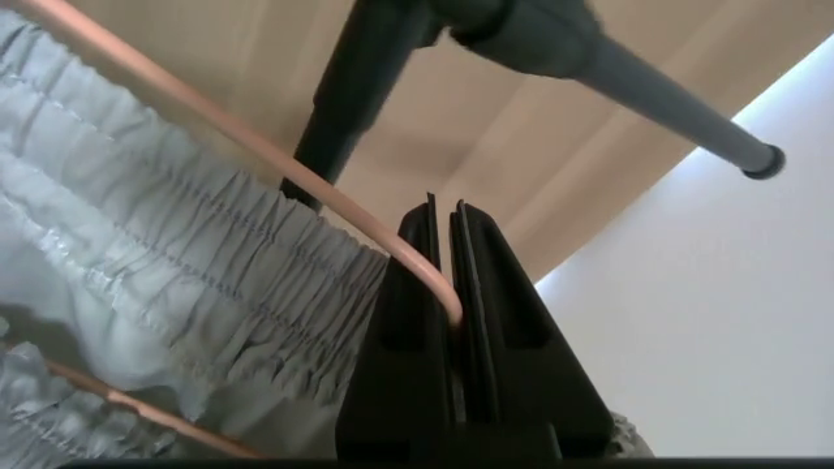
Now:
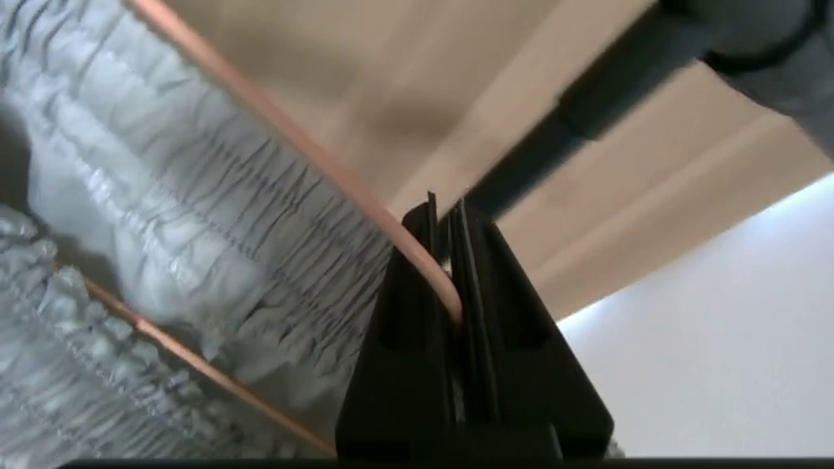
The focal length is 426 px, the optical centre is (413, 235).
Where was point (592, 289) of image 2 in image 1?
[541, 262]
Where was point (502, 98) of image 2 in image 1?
[405, 89]
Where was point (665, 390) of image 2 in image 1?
[622, 347]
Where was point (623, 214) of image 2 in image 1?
[553, 184]
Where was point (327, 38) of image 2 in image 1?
[200, 55]
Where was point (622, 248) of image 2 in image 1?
[560, 217]
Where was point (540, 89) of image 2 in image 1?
[441, 74]
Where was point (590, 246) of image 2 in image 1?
[530, 221]
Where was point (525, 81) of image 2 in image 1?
[424, 68]
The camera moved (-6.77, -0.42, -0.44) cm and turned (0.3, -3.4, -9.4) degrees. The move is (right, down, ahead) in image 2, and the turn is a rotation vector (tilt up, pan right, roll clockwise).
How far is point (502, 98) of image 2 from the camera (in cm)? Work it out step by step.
In image 1: (405, 89)
Lens distortion: small
Without the rotation = (405, 89) rotated by (-0.3, 3.4, 9.4) degrees = (454, 94)
Disparity in x = 454 − 502 = -48 px
Pixels from centre = 454 − 413 = 41 px
Depth = (focal length × move right − pixels from centre × move ahead) ÷ disparity = (426 × (-6.77) − 41 × (-0.44)) ÷ (-48) = (-2884.02 − (-18.04)) ÷ (-48) = -2865.98 ÷ (-48) = 59.7 cm
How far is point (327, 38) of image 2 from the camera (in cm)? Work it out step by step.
In image 1: (200, 55)
Lens distortion: small
Without the rotation = (200, 55) rotated by (-0.3, 3.4, 9.4) degrees = (262, 33)
Disparity in x = 262 − 327 = -65 px
Pixels from centre = 262 − 413 = -151 px
Depth = (focal length × move right − pixels from centre × move ahead) ÷ disparity = (426 × (-6.77) − (-151) × (-0.44)) ÷ (-65) = (-2884.02 − 66.44) ÷ (-65) = -2950.46 ÷ (-65) = 45.4 cm
